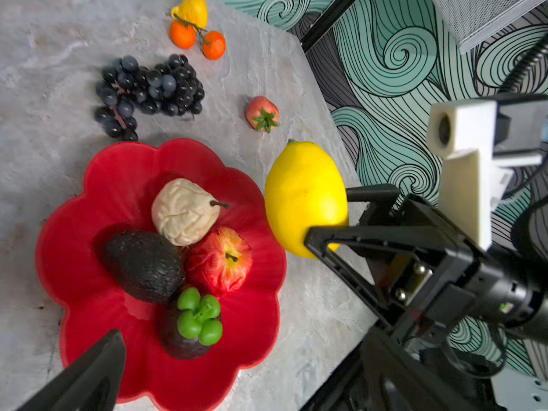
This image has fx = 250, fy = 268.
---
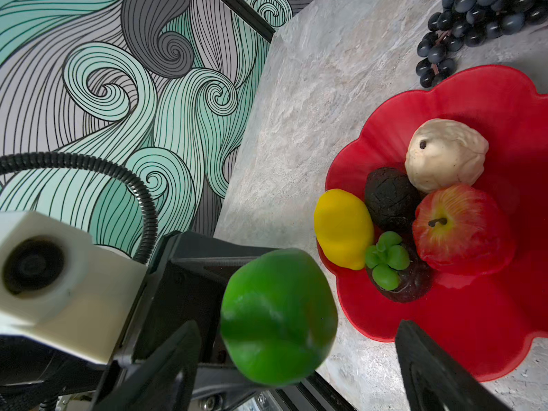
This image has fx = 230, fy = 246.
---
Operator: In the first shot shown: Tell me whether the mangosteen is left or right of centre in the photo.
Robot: left
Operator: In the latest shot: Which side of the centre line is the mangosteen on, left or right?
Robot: right
